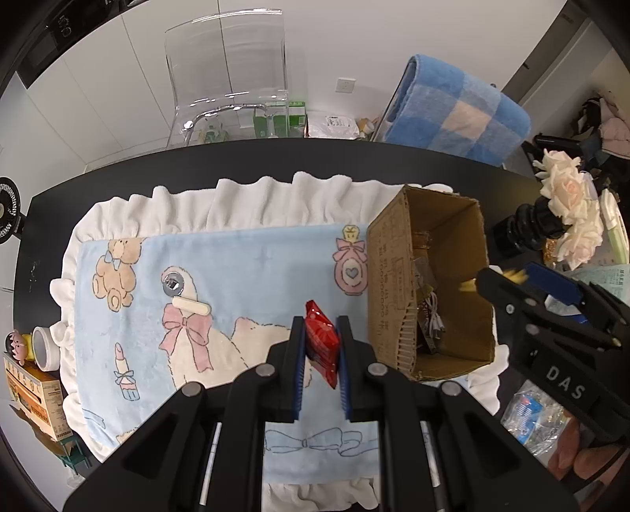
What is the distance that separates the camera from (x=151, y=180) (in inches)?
14.16

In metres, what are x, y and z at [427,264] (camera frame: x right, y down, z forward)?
(0.160, 0.005, 0.337)

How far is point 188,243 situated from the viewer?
1.085 feet

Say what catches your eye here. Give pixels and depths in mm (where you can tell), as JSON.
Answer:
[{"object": "cream stick", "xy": [191, 306], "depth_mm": 308}, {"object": "blue blanket", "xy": [252, 268], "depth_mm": 336}, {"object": "carton", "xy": [36, 374]}, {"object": "cardboard box", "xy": [388, 284], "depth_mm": 267}, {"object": "red snack packet", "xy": [322, 344], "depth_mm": 98}]

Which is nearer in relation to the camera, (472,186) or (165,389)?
(165,389)

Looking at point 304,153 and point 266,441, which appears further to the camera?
point 304,153

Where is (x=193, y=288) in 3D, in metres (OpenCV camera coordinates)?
(-0.186, 0.040, 0.319)

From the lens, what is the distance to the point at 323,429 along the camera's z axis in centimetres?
28.7

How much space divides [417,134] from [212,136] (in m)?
1.095

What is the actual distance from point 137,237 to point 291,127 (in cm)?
101.4

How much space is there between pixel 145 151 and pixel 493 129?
185.7 centimetres

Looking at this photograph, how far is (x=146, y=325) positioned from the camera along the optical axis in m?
0.293

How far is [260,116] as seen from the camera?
3.150ft

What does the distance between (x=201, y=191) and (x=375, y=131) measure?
0.533 meters

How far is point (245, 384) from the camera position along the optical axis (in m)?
0.065

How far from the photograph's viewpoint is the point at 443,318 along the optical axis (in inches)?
12.12

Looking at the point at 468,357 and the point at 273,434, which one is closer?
the point at 468,357

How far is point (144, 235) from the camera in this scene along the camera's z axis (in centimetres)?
32.7
